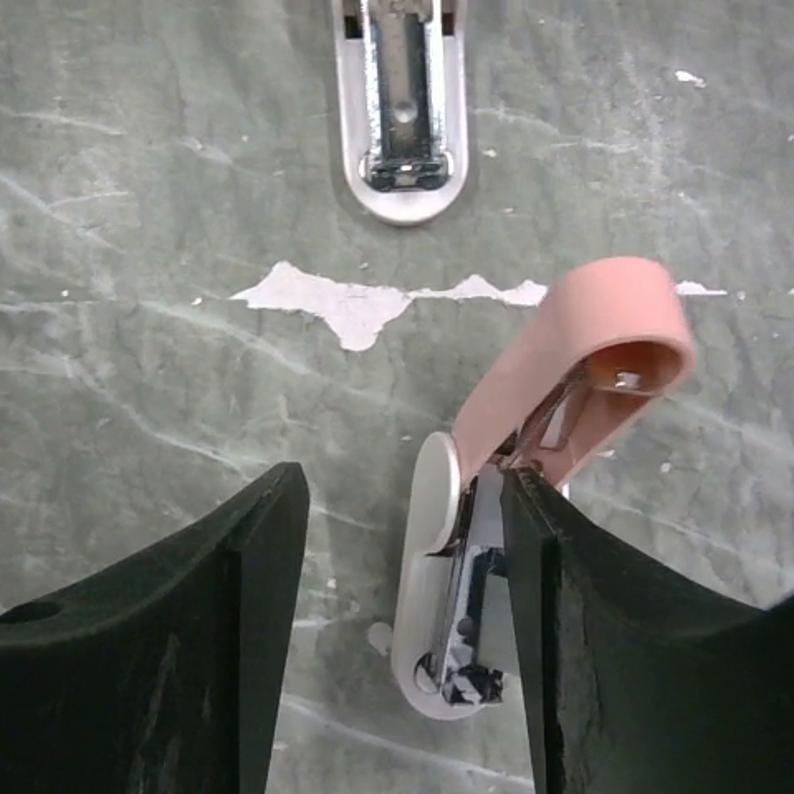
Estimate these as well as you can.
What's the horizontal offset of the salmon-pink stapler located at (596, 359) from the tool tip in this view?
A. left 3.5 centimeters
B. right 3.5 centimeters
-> B
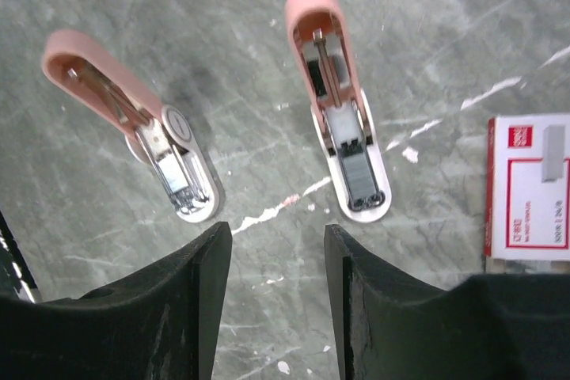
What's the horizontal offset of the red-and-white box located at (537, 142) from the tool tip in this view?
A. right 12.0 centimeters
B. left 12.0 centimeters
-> A
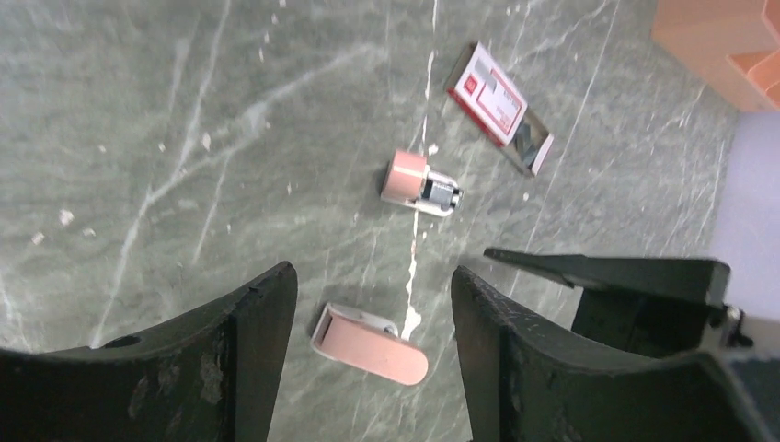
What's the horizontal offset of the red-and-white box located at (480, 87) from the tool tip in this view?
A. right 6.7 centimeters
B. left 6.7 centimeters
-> A
